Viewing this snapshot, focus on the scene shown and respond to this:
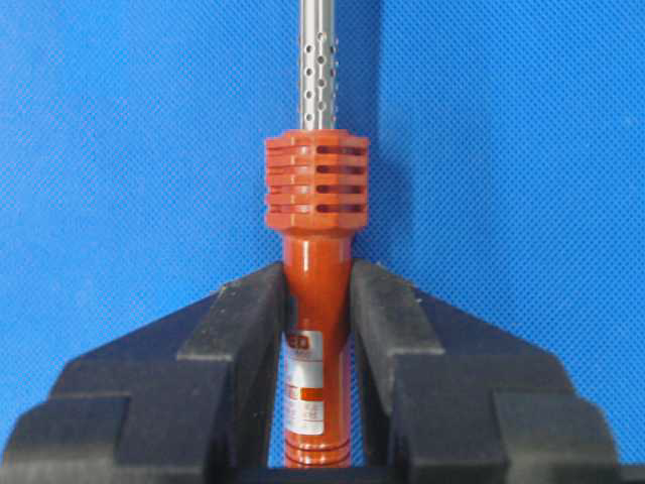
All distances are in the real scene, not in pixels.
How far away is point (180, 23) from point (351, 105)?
0.045 m

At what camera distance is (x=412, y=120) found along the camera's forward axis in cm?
15.4

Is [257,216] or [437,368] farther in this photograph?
[257,216]

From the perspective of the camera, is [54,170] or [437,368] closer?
[437,368]

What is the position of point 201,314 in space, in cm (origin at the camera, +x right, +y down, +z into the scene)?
(-2.0, 1.0, 10.9)

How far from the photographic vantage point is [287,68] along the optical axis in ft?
0.508

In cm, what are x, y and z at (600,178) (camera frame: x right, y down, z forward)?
(6.5, -1.7, 15.1)

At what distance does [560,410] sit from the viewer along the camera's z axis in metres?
0.074

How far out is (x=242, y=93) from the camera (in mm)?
156

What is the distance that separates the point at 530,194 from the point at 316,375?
0.065m

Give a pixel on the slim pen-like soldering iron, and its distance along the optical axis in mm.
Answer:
(314, 217), 146 mm

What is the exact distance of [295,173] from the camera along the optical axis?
148 millimetres

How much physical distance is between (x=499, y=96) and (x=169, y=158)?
80 mm

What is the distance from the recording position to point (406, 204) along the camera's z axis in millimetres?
156

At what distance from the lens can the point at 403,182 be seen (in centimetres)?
15.5

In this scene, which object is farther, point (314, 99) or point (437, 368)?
point (314, 99)

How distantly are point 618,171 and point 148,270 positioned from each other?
11.4 centimetres

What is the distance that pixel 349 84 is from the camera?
0.154 m
